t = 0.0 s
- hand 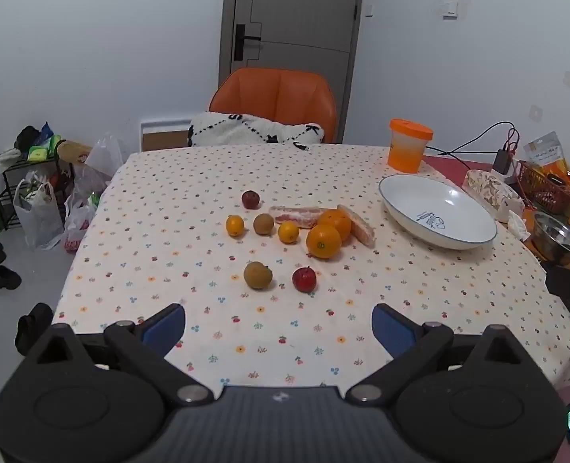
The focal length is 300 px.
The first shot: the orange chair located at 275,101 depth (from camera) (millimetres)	1057
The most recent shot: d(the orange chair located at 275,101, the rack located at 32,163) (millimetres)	1483
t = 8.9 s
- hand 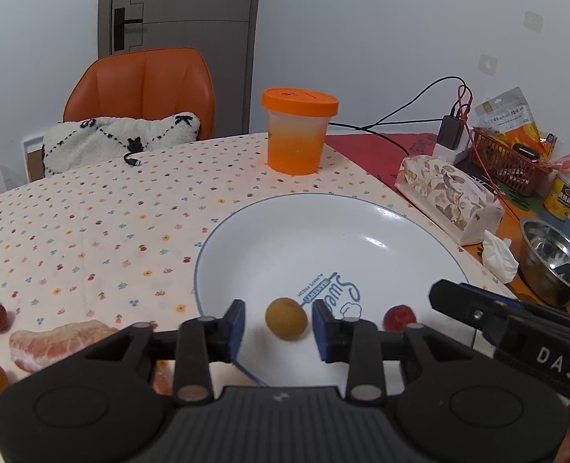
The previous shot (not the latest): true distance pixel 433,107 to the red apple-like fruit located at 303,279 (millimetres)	1274
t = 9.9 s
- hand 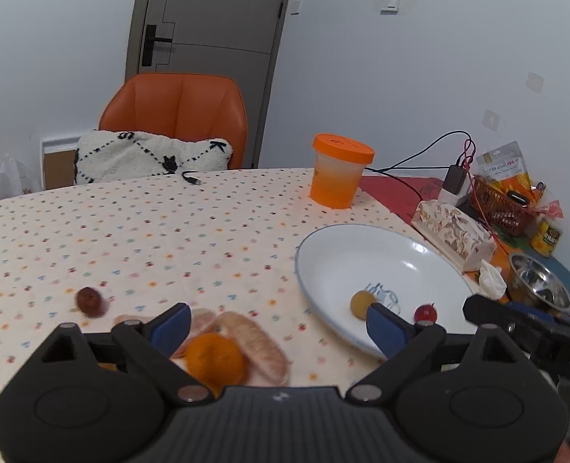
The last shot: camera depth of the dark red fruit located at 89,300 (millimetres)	205
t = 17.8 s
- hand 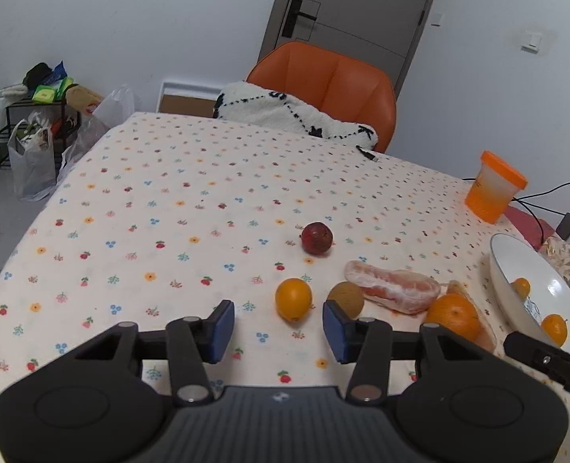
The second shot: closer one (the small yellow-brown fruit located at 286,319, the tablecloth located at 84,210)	small yellow-brown fruit
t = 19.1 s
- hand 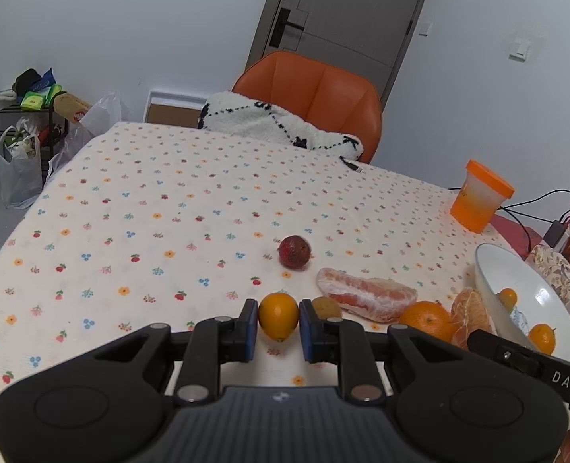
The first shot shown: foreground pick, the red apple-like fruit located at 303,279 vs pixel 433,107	red apple-like fruit located at 303,279
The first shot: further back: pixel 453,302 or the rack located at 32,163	rack located at 32,163
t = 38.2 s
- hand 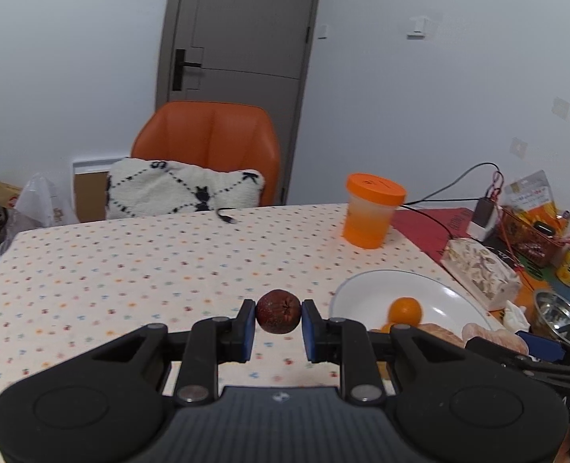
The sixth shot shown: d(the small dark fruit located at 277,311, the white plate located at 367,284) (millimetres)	228
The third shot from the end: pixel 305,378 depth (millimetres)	151
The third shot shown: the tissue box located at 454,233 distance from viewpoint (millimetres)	399
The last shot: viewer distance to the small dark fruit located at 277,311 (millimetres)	137
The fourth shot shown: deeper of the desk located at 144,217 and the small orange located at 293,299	desk
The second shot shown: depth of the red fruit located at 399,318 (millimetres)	187
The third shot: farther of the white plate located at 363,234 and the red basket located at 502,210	red basket
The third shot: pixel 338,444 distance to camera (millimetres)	44
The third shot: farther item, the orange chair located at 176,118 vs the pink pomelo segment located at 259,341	orange chair
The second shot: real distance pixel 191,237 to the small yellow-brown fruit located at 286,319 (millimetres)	134
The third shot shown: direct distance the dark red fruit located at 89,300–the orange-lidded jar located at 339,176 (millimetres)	382
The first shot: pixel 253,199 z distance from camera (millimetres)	407
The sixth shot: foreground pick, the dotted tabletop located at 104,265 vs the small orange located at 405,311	small orange
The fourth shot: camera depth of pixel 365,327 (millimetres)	106
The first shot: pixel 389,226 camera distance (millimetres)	413
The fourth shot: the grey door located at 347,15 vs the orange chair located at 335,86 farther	grey door
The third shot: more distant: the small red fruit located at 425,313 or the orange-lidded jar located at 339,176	orange-lidded jar
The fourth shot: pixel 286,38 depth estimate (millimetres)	1325
